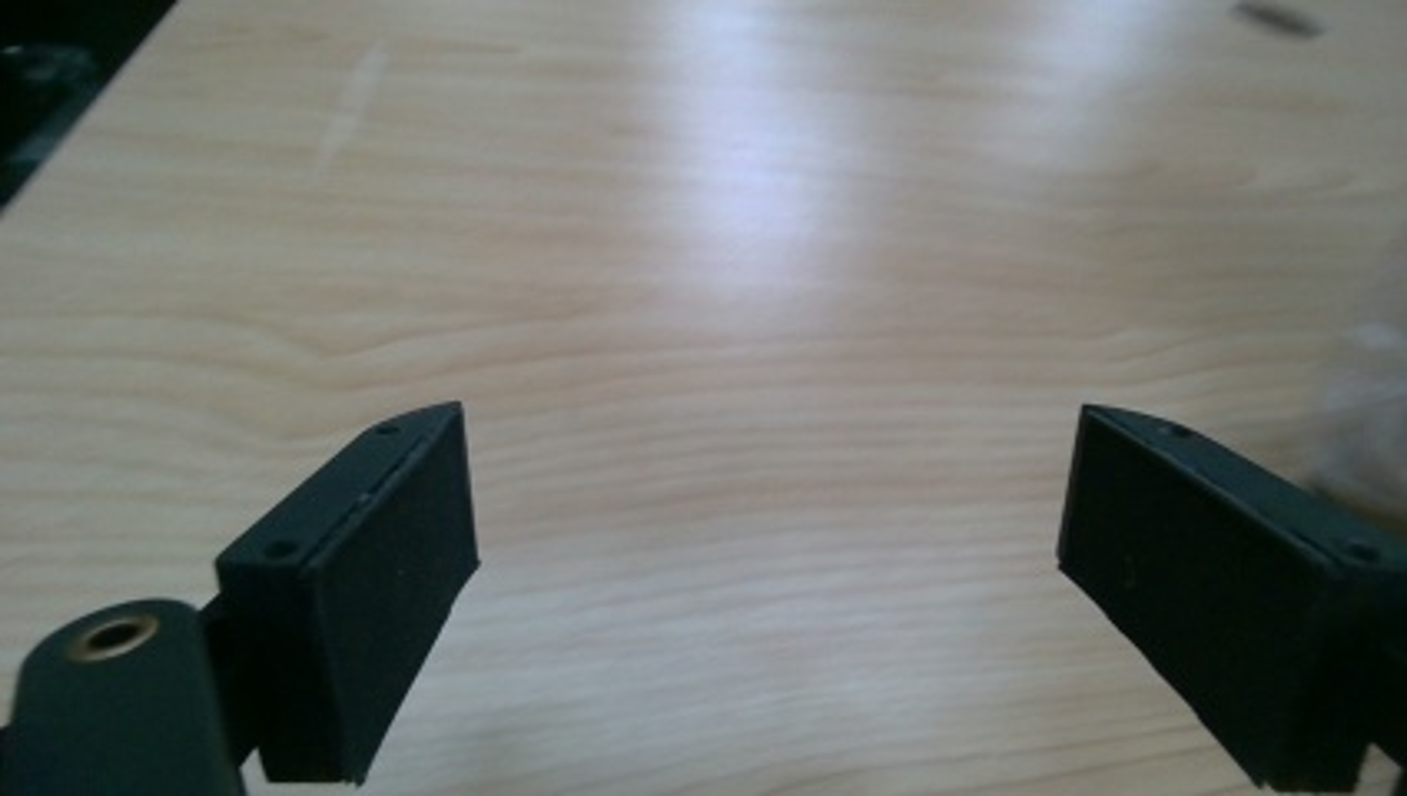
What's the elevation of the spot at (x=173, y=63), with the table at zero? 0 millimetres
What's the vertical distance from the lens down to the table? 139 millimetres
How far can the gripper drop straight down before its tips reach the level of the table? 48 millimetres
